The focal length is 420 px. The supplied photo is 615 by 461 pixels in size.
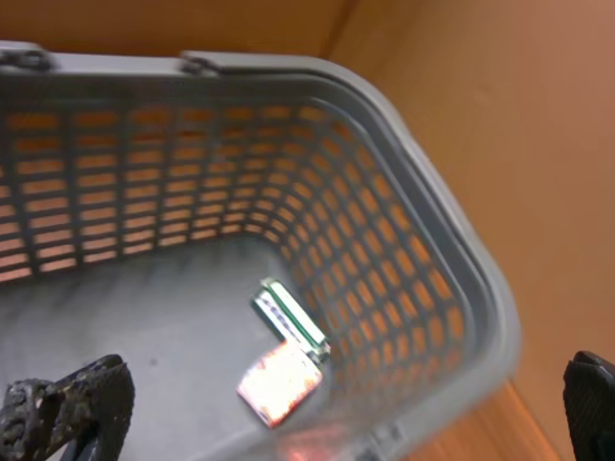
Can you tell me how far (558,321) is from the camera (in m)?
0.545

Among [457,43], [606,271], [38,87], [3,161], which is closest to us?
[38,87]

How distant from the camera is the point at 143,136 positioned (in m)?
0.338

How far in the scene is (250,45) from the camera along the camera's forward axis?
0.570 m

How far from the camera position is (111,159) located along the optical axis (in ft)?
1.130

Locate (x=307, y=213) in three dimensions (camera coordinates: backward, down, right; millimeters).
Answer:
(-469, -19, 1)

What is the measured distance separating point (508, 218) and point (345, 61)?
0.351 m

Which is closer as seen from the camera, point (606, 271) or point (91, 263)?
point (91, 263)

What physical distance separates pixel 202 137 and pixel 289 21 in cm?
28.9

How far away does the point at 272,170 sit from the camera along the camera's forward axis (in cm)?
44.4

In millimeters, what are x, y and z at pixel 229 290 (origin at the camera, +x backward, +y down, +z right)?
(-496, 69, -88)

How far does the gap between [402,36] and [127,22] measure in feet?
1.288

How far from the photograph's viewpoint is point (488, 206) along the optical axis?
595mm

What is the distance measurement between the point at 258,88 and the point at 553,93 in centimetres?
36.6

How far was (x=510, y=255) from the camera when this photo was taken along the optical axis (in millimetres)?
586

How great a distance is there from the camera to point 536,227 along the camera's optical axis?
540mm

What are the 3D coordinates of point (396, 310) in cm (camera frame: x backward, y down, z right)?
(-39.1, 7.5, 8.5)

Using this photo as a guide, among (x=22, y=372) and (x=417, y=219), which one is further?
(x=22, y=372)

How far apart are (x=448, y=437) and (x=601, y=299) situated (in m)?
0.268

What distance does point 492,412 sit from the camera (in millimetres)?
592

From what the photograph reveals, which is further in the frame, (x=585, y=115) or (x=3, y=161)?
(x=585, y=115)

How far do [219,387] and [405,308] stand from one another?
0.207m

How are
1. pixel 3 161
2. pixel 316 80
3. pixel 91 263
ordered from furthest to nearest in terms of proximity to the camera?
1. pixel 91 263
2. pixel 316 80
3. pixel 3 161
